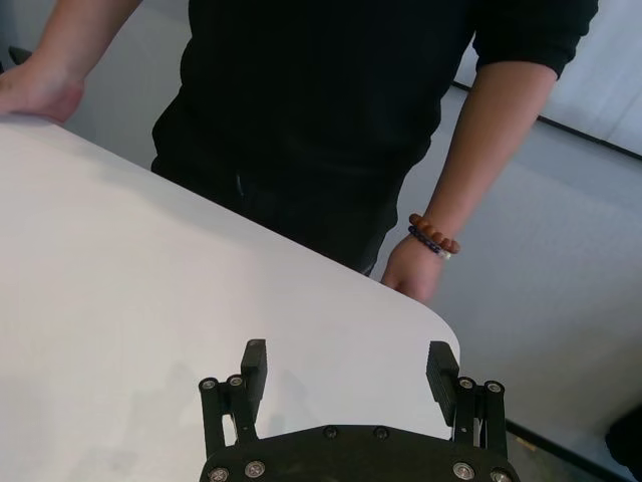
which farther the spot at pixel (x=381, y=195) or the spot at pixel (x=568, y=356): spot at pixel (x=568, y=356)
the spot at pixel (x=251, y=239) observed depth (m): 0.421
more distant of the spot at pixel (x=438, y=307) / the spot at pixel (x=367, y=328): spot at pixel (x=438, y=307)
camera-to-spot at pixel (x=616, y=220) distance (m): 1.106
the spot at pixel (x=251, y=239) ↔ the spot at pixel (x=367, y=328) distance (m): 0.155
